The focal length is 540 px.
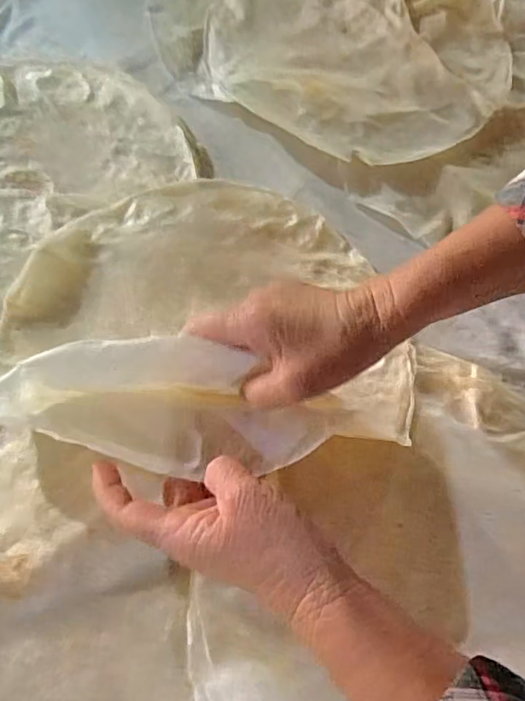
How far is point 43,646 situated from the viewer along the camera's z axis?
1.219 ft

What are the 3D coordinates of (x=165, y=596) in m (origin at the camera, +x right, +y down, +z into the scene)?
(-0.066, 0.171, 0.385)

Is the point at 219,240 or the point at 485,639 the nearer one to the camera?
the point at 485,639

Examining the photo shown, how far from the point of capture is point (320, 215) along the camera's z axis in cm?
52.3

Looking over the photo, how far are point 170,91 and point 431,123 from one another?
28.1 centimetres

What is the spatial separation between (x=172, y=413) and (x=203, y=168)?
29.6cm

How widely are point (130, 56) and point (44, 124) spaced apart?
124 millimetres

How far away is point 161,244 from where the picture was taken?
51.2 cm

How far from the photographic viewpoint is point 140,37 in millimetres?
630

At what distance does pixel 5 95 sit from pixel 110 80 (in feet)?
0.34

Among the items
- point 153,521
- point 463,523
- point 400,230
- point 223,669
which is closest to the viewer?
point 153,521

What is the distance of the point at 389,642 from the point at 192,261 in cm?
35.7

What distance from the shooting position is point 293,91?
0.56 meters

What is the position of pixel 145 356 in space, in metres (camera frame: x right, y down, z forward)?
(-0.067, 0.004, 0.336)

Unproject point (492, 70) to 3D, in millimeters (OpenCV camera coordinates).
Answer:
(242, -292, 553)

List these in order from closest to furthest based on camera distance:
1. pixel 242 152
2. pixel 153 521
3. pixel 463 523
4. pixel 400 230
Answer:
pixel 153 521 → pixel 463 523 → pixel 400 230 → pixel 242 152

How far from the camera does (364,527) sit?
15.64 inches

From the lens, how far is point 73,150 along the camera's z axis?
580 millimetres

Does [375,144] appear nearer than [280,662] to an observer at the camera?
No

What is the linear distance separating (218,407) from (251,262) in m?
0.19

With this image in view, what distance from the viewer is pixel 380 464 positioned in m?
0.42

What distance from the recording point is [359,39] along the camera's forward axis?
22.98 inches

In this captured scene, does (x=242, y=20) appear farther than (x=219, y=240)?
Yes
